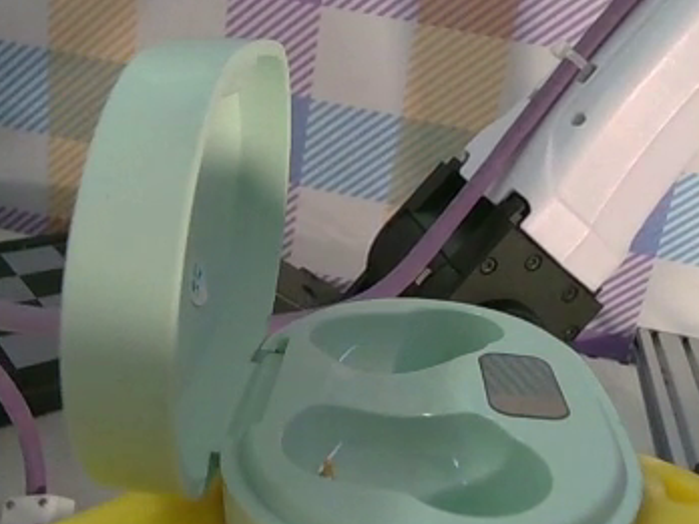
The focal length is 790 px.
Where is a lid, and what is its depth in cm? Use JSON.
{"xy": [179, 209], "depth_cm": 5.6}
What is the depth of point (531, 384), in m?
0.083
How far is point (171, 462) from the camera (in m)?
0.061
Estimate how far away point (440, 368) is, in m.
0.085
